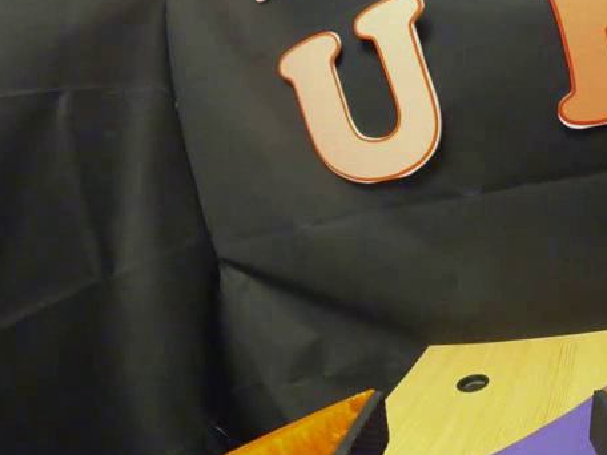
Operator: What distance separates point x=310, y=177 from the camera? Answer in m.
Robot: ~0.80 metres
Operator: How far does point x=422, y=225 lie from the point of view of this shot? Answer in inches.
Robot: ~27 inches
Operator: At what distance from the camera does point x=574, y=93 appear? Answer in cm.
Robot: ~46 centimetres
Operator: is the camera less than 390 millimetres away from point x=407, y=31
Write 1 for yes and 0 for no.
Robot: 0
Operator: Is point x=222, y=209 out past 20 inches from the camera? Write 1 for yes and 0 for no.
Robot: 1
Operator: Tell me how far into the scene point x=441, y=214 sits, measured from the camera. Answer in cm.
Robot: ~67 centimetres
